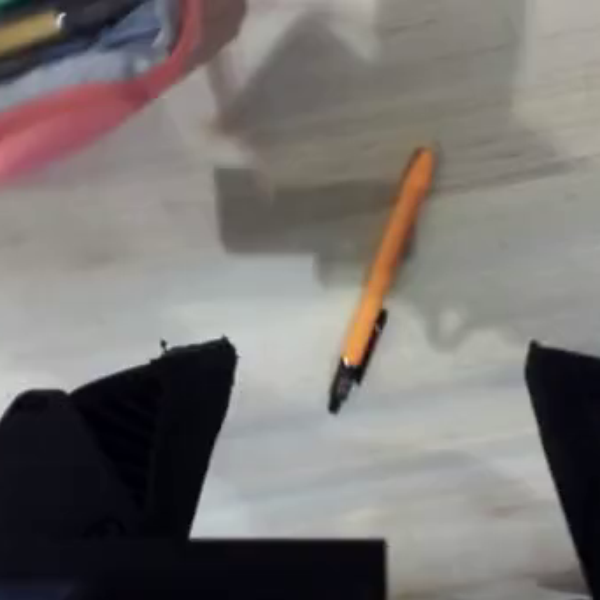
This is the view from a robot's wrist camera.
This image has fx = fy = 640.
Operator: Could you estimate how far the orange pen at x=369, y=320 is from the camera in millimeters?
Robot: 322 millimeters
